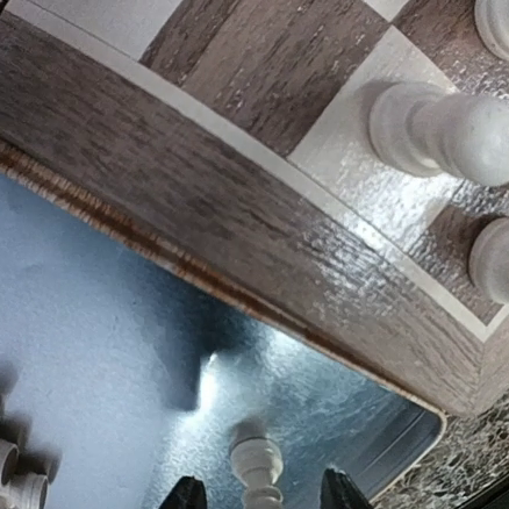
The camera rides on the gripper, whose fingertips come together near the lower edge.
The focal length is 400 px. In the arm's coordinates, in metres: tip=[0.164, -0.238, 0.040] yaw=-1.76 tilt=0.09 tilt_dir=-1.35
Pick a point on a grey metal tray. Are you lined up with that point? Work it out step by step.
Grey metal tray: at (131, 377)
Going straight down, the gripper lands at: (256, 425)
Error right in the picture ≈ -0.035 m
Error up in the picture ≈ 0.021 m
Picture right, in the arm's axes = (cos(yaw), sin(yaw)) = (cos(-1.76), sin(-1.76)) = (-0.188, -0.982)
Picture up, in the arm's axes = (-sin(yaw), cos(yaw)) = (0.982, -0.188)
Move = error right × picture right + error up × picture up = -0.035 × (-0.188, -0.982) + 0.021 × (0.982, -0.188) = (0.027, 0.030) m
Target = tip + move = (0.164, -0.238) + (0.027, 0.030) = (0.191, -0.208) m
Distance to move = √(0.027² + 0.030²) = 0.040 m
Lined up (within 0.02 m)? 0.040 ≥ 0.02, so no
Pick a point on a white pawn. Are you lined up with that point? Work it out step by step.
White pawn: at (425, 130)
Going straight down, the gripper lands at: (256, 425)
Error right in the picture ≈ 0.021 m
Error up in the picture ≈ 0.085 m
Picture right, in the arm's axes = (cos(yaw), sin(yaw)) = (cos(-1.76), sin(-1.76)) = (-0.188, -0.982)
Picture up, in the arm's axes = (-sin(yaw), cos(yaw)) = (0.982, -0.188)
Move = error right × picture right + error up × picture up = 0.021 × (-0.188, -0.982) + 0.085 × (0.982, -0.188) = (0.080, -0.037) m
Target = tip + move = (0.164, -0.238) + (0.080, -0.037) = (0.244, -0.275) m
Distance to move = √(0.080² + (-0.037)²) = 0.088 m
Lined up (within 0.02 m)? 0.088 ≥ 0.02, so no
